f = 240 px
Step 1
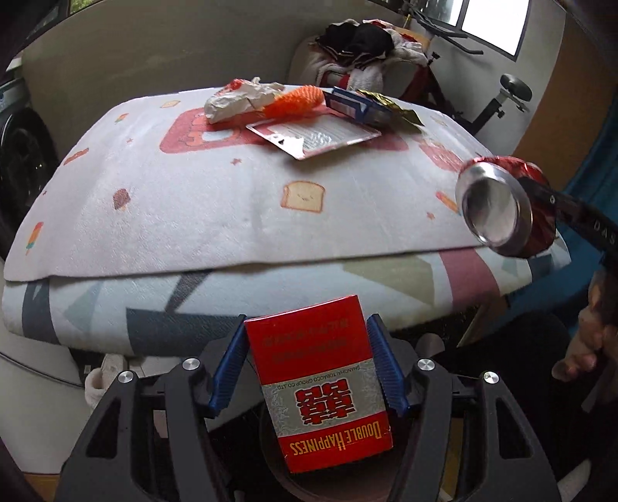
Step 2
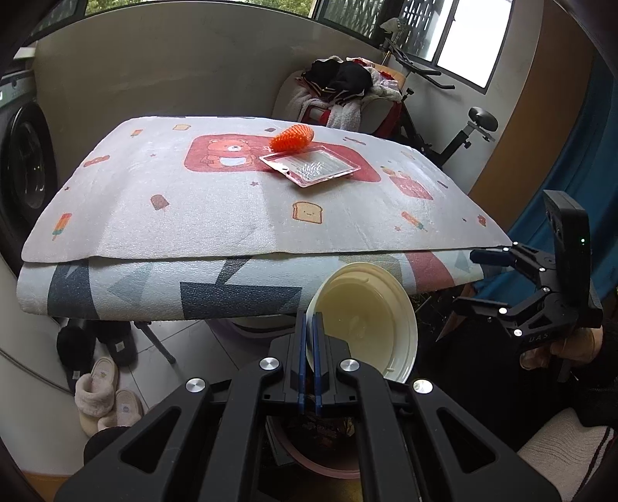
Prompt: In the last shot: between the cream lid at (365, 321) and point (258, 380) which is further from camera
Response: the cream lid at (365, 321)

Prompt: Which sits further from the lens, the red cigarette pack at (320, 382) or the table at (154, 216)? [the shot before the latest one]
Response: the table

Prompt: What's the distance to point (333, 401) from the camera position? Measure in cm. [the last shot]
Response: 6.5 cm

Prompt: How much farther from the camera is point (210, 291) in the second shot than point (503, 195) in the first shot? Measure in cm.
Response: 10.4 cm

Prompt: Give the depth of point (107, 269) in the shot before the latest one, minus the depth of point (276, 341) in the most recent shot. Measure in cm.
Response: 5.4 cm

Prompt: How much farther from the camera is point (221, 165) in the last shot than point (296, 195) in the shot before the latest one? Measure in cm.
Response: 13.1 cm

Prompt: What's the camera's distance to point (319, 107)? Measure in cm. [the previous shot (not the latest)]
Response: 35.5 cm

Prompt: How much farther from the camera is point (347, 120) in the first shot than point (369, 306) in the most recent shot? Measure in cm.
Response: 17.0 cm

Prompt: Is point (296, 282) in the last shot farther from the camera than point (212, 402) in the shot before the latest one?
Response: yep

